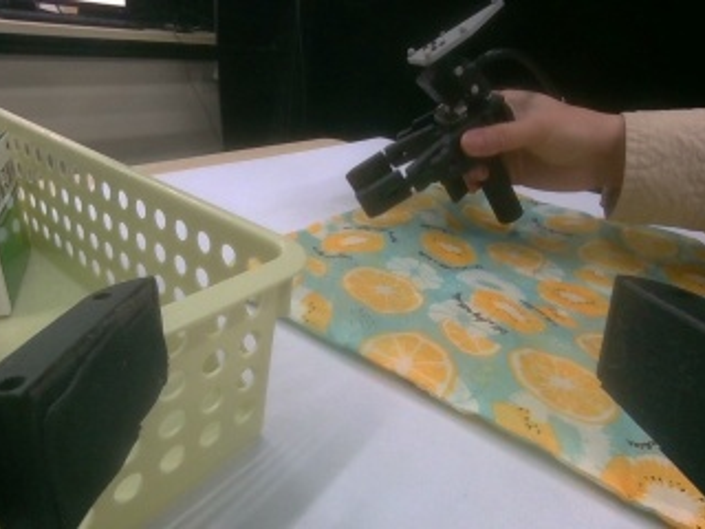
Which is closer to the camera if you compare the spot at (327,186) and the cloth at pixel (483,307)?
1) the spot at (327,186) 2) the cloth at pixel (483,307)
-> 2)
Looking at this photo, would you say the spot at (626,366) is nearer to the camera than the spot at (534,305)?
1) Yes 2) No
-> 1)
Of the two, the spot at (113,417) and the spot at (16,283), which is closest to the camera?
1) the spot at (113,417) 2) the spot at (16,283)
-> 1)
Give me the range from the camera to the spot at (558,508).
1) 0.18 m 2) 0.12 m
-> 1)
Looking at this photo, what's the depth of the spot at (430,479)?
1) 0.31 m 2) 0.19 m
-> 2)
